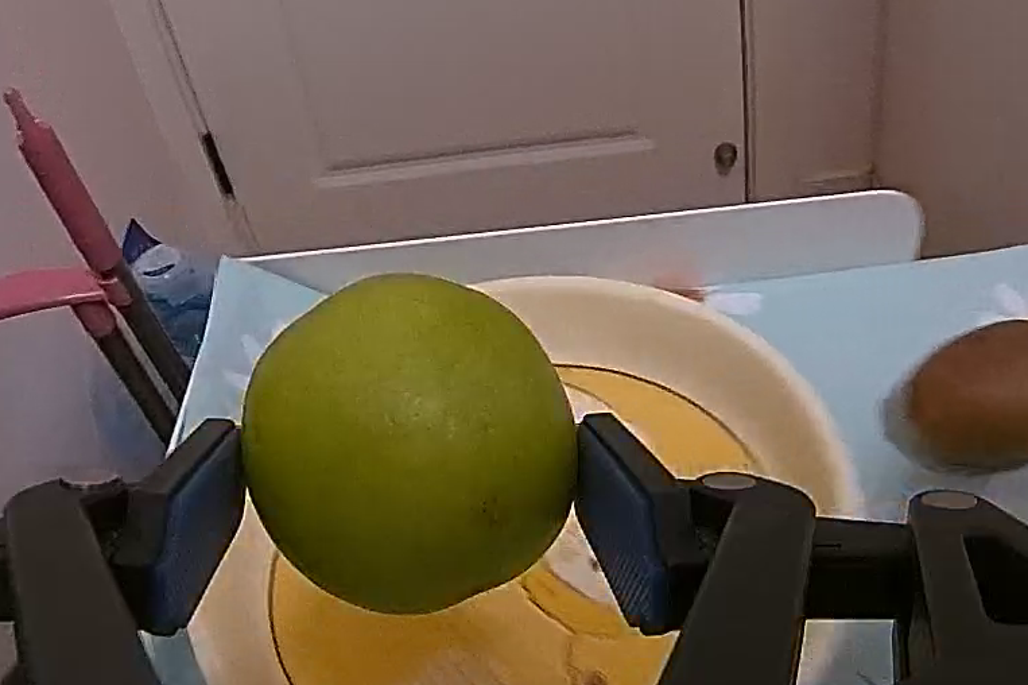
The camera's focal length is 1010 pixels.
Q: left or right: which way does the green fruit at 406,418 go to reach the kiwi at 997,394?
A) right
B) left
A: A)
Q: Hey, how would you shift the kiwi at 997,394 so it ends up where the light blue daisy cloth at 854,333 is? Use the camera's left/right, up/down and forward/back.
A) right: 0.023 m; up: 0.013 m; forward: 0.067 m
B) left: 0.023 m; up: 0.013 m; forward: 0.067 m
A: B)
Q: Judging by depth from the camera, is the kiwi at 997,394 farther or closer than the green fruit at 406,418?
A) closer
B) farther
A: B)
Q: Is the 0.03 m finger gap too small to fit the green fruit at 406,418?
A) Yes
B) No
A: A)
